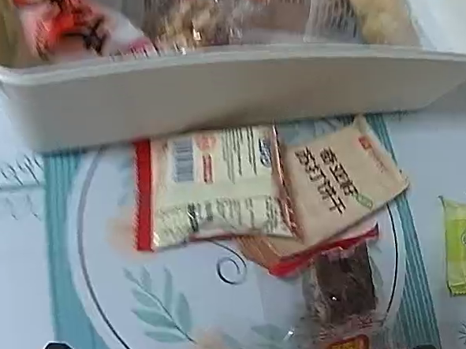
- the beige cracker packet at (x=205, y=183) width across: 78 mm.
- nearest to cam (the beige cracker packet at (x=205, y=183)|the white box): The white box.
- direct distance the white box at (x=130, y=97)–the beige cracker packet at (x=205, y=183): 63 mm.
